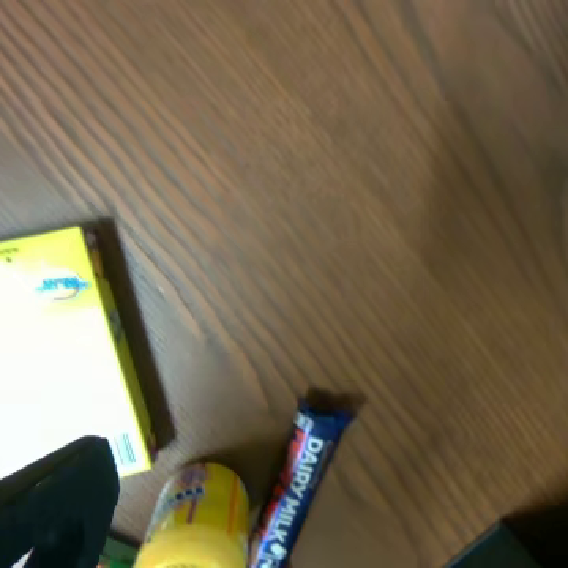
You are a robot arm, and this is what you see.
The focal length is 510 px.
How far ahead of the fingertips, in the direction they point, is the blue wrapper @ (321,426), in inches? 7.1 inches
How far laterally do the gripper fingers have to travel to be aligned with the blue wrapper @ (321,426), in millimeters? 17 millimeters to the left
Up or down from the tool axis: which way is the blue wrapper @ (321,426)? down
